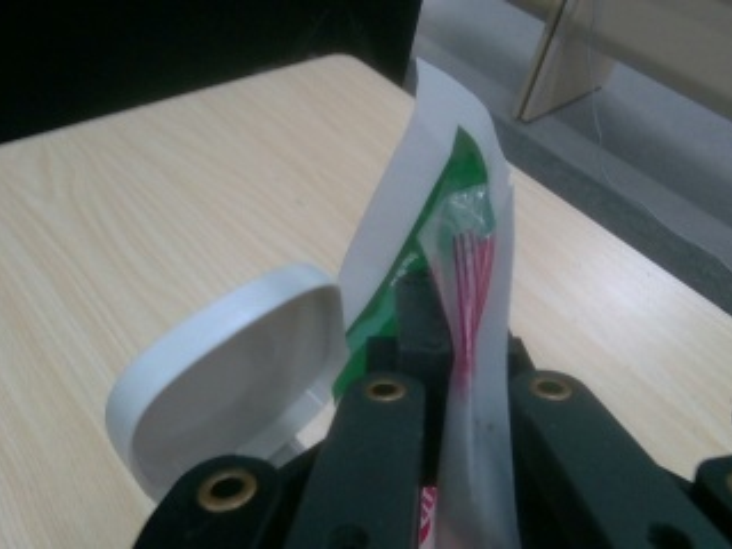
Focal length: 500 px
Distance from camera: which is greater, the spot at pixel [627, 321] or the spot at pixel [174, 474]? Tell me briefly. The spot at pixel [627, 321] sits farther back.
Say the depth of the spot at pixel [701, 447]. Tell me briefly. I'd estimate 308 millimetres.
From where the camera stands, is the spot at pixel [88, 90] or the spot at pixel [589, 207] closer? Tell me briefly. I'd say the spot at pixel [88, 90].
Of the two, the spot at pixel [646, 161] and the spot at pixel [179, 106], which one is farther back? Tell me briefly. The spot at pixel [646, 161], I'd say.
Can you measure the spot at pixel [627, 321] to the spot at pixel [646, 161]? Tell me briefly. Just about 1636 millimetres.
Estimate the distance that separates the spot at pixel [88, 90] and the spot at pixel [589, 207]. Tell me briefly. My estimate is 1341 millimetres.
